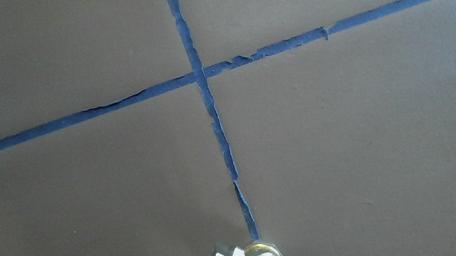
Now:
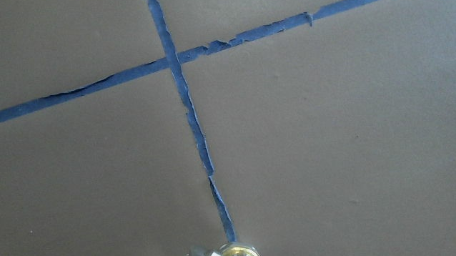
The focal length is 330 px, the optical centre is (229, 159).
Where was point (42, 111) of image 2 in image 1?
[83, 123]
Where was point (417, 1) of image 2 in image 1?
[427, 14]
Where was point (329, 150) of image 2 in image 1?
[345, 155]
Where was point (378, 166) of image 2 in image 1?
[391, 170]
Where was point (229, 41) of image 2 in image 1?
[250, 56]
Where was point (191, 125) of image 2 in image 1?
[216, 134]
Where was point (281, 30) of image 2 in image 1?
[299, 44]
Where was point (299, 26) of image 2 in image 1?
[316, 40]
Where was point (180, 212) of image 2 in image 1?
[208, 214]
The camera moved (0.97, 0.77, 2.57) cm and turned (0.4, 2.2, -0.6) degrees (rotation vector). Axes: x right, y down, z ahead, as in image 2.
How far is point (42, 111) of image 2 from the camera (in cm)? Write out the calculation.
Match in image 1: (83, 123)
Lens distortion: small
Corrected for the turn = (83, 123) rotated by (-0.4, -2.2, 0.6) degrees = (68, 123)
Parallax in x = 68 - 42 = 26 px
Pixels from centre = 68 - 229 = -161 px
Depth = (focal length · move right - pixels from centre · move ahead) / parallax = (330 · 0.97 - (-161) · 2.57) / 26 = (320.1 - (-413.77)) / 26 = 733.87 / 26 = 28.2 cm
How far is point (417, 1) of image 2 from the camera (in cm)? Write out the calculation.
Match in image 1: (427, 14)
Lens distortion: small
Corrected for the turn = (427, 14) rotated by (-0.4, -2.2, 0.6) degrees = (411, 22)
Parallax in y = 22 - 1 = 21 px
Pixels from centre = 22 - 159 = -137 px
Depth = (focal length · move down - pixels from centre · move ahead) / parallax = (330 · 0.77 - (-137) · 2.57) / 21 = (254.1 - (-352.09)) / 21 = 606.19 / 21 = 28.9 cm
